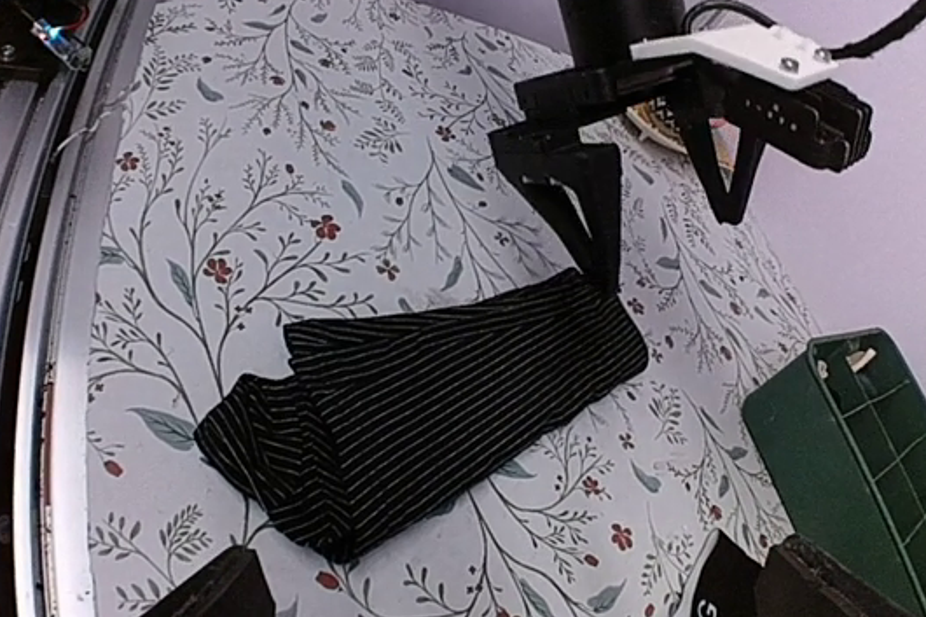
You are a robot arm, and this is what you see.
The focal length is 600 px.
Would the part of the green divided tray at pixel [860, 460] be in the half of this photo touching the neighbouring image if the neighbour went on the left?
no
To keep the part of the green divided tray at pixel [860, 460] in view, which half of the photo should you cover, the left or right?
left
